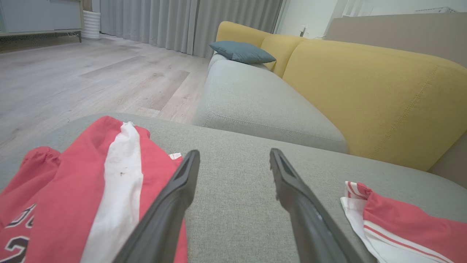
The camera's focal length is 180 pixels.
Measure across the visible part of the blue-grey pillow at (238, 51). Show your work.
Actual span ≈ 63.4 cm
Edges: (209, 45), (275, 59)
Apparent span = √((275 − 209)² + (59 − 45)²) = 67 px
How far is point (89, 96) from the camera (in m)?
1.108
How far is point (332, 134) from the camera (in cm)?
63.8
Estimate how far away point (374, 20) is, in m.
1.063
